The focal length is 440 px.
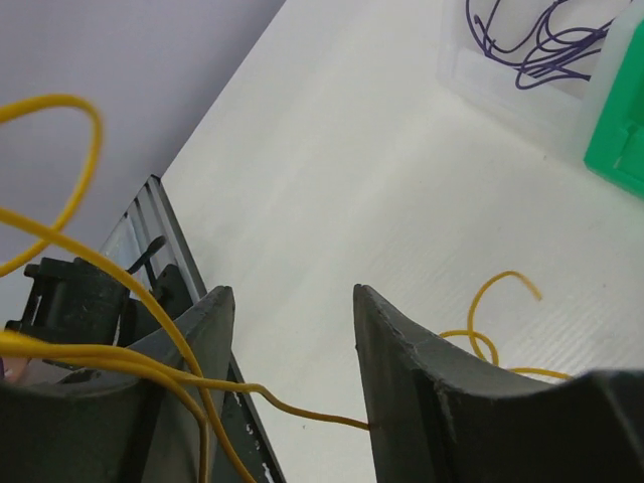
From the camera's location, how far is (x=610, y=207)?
23.3 cm

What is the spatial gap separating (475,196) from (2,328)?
34.6 cm

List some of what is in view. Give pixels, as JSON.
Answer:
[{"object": "loose yellow strand", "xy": [480, 297]}]

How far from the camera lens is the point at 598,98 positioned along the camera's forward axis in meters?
0.201

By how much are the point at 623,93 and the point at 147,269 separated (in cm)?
49.7

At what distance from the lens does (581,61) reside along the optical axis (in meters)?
0.263

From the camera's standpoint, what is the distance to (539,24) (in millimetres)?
281

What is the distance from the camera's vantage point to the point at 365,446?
10.65 inches

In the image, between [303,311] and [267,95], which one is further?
[267,95]

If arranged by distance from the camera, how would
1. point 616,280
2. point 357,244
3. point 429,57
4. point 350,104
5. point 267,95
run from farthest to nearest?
point 267,95 → point 350,104 → point 429,57 → point 357,244 → point 616,280

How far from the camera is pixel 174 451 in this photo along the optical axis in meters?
0.076

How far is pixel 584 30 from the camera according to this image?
10.53 inches

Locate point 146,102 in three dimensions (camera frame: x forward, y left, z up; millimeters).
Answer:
(592, 246, 195)

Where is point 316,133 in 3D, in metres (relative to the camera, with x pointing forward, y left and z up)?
(0.417, 0.006, 0.103)

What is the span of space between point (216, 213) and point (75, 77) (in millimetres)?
271

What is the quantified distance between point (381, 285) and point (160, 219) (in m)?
0.377

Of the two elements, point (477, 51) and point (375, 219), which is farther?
point (375, 219)

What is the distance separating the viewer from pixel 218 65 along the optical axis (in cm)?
61.0
